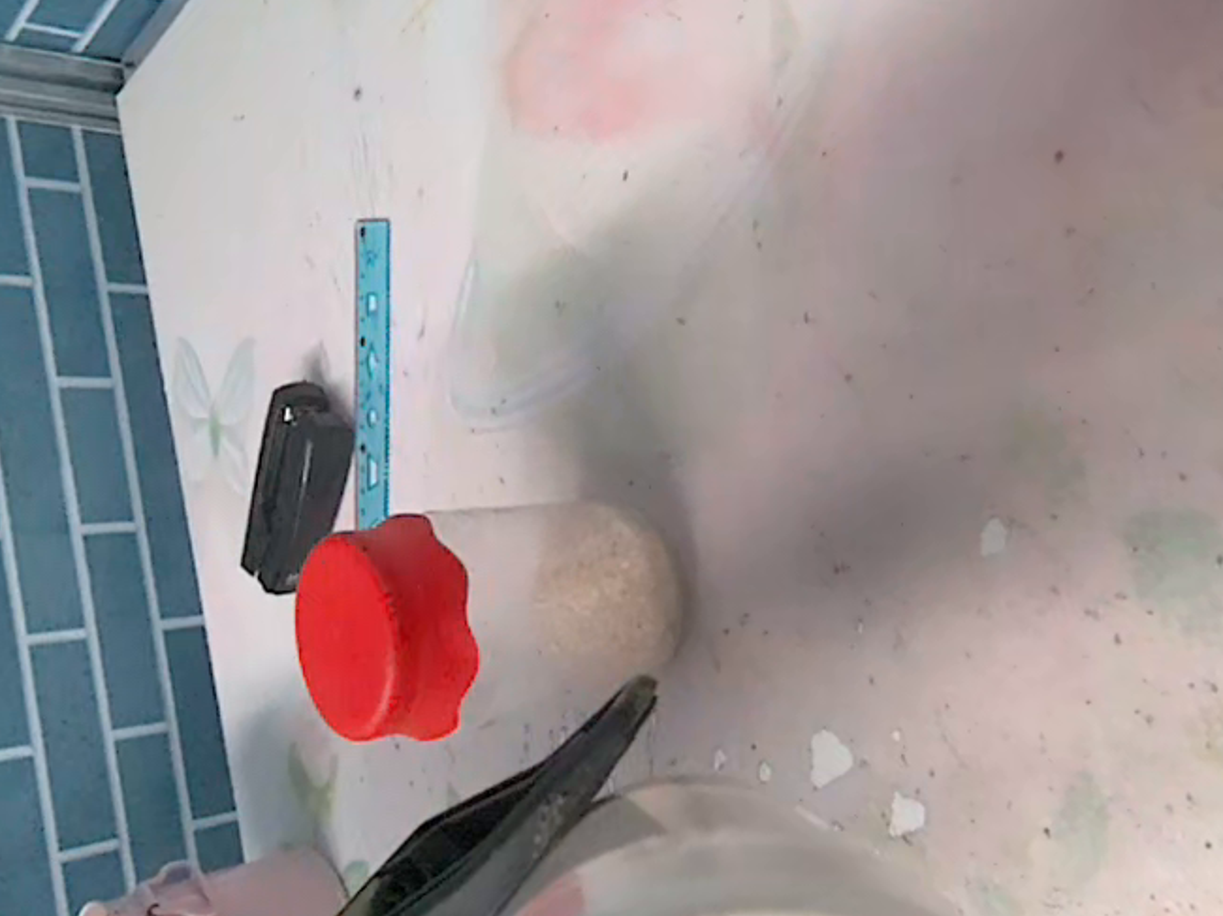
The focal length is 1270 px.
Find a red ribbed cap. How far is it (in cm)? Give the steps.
Position in the image: (388, 644)
Endpoints: (368, 528), (403, 734)
Size in pixels = sqrt((403 - 368)^2 + (734 - 528)^2) = 209 px
Physical size: about 6.4 cm
Distance = focal length * physical size / size in pixels = 1270 * 6.4 / 209 = 38.9 cm
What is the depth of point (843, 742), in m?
0.44
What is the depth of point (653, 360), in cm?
49.5
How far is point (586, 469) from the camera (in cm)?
52.7
